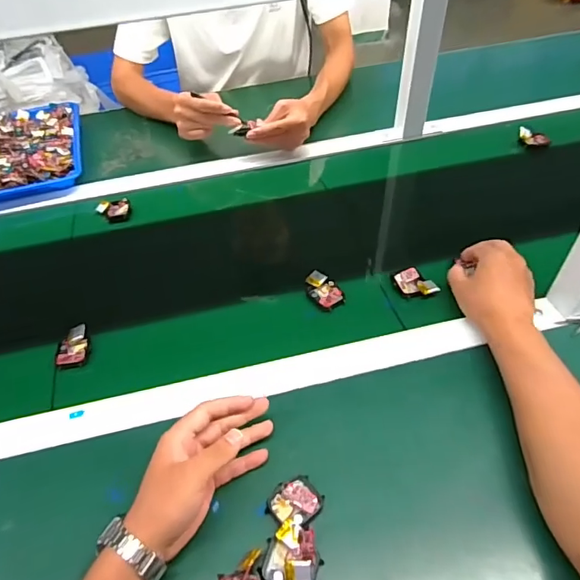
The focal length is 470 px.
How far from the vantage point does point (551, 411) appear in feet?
1.371

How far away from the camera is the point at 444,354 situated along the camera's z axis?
52.6 cm

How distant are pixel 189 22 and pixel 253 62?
0.149 meters

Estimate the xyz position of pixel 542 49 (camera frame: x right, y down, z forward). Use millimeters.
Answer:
(1026, -984, 1939)

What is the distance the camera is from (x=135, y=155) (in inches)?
32.76

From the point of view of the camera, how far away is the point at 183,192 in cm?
80.0

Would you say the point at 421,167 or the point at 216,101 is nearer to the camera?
the point at 216,101

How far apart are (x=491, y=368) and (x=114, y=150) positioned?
27.96 inches

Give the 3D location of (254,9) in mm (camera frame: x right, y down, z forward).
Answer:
(-70, -546, 892)

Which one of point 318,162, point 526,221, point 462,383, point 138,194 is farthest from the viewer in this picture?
point 318,162

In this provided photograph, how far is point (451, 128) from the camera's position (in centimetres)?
84.3

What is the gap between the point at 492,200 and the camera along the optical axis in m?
0.850

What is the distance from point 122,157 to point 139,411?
51.6 centimetres

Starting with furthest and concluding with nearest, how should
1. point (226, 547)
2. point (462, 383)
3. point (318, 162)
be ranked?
point (318, 162) → point (462, 383) → point (226, 547)

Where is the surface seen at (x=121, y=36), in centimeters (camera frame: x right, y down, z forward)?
(-33.6, -50.6, 90.2)

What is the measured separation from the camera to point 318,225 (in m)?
1.185

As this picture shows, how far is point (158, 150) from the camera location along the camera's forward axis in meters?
0.855

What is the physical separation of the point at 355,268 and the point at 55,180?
71.8cm

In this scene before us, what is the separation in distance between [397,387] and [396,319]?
88 mm

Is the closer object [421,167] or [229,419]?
[229,419]

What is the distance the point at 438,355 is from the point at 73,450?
0.391 m

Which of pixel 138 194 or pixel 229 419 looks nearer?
pixel 229 419

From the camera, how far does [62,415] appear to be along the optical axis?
48.0 centimetres
